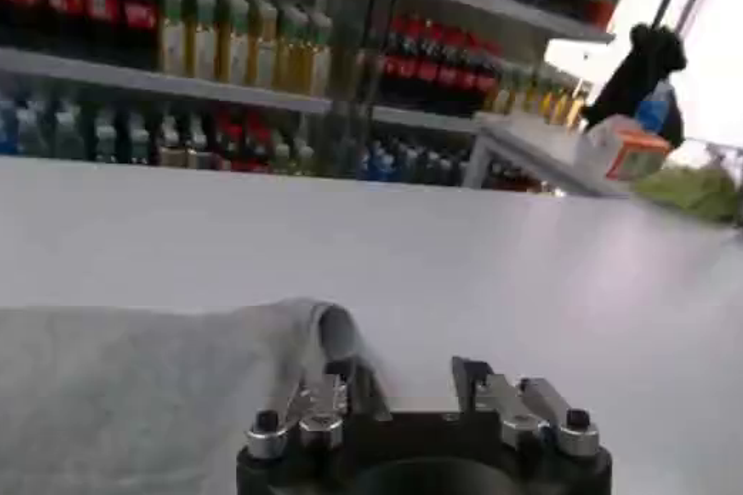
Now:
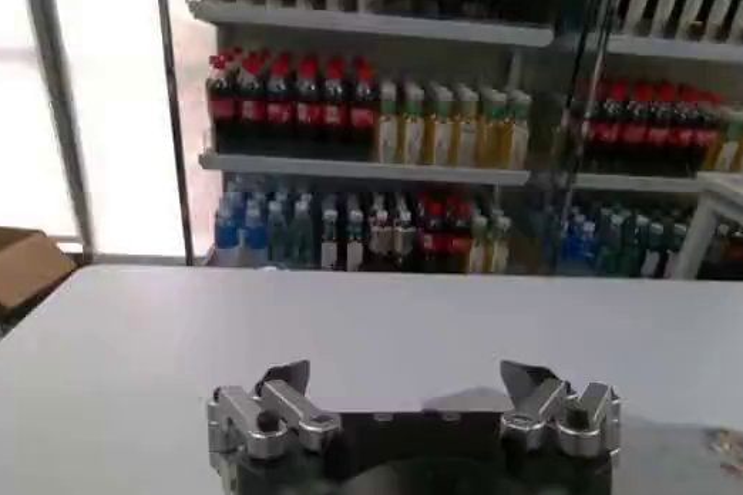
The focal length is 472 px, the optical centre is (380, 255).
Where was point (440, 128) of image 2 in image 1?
[235, 42]
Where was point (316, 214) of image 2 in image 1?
[87, 129]
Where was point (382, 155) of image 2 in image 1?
[168, 66]
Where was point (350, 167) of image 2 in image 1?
[128, 74]
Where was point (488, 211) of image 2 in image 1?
[291, 139]
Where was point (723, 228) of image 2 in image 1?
[496, 164]
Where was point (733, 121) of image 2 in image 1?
[505, 71]
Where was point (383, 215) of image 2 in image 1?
[173, 136]
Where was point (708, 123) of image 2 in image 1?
[486, 70]
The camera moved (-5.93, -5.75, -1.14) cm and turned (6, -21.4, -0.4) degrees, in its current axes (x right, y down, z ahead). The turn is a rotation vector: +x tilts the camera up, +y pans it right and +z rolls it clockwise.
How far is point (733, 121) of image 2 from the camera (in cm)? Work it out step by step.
Same point in image 1: (505, 71)
Lens distortion: small
Without the rotation = (505, 71) rotated by (-6, 21.4, 0.4) degrees = (717, 99)
Parallax in y = 99 - 121 = -22 px
Pixels from centre = 99 - 255 = -156 px
Depth = (focal length * move down - pixels from centre * move ahead) / parallax = (472 * (-5.75) - (-156) * (-1.14)) / (-22) = (-2714 - 177.84) / (-22) = -2891.84 / (-22) = 131.4 cm
